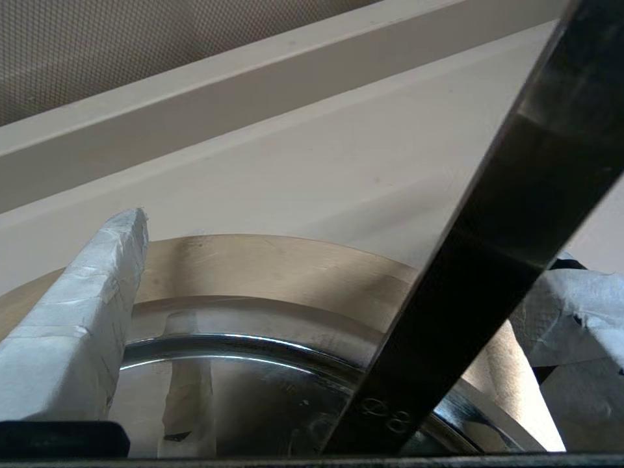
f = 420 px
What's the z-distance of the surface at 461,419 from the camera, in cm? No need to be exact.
12 cm
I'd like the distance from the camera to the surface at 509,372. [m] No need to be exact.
0.12 m
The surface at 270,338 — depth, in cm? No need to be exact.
13 cm
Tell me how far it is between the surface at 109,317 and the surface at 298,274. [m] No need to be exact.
0.07 m
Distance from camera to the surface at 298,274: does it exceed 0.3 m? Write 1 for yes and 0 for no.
0
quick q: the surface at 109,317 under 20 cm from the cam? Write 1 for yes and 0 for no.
1
